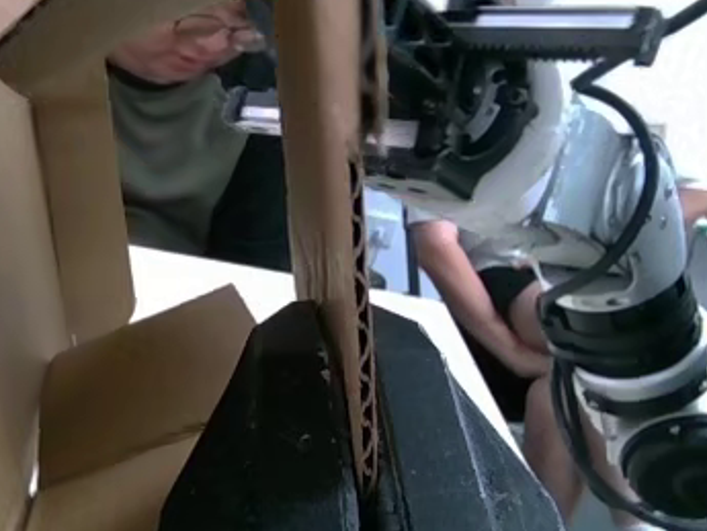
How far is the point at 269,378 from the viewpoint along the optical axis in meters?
0.07

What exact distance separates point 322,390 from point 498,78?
168mm

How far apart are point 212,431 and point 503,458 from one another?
0.082 ft

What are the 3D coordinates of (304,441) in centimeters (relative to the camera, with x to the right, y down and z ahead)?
(-0.4, 1.5, 6.7)

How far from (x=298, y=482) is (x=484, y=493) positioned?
0.58 inches

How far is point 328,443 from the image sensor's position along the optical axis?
6.7 cm

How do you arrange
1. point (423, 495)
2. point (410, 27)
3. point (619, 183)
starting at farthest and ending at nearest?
point (619, 183)
point (410, 27)
point (423, 495)

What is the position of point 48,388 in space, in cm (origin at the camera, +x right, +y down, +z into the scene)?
(-6.7, 2.7, 17.0)

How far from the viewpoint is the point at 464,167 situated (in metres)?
0.24

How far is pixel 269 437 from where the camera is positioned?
0.07 metres

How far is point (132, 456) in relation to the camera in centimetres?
14.8

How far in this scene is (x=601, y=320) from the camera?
0.34m

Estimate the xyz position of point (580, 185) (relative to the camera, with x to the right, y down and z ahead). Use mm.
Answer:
(81, -29, 303)

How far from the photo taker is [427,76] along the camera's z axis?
0.695 feet

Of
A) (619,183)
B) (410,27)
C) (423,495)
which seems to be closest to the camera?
(423,495)

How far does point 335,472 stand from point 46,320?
5.37 inches

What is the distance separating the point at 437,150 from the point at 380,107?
16.3 centimetres

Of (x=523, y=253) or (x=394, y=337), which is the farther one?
(x=523, y=253)

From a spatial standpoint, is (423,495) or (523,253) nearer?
(423,495)

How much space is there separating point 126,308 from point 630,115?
0.656ft

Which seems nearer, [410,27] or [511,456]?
[511,456]

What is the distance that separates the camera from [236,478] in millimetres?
65

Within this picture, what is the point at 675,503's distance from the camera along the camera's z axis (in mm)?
381
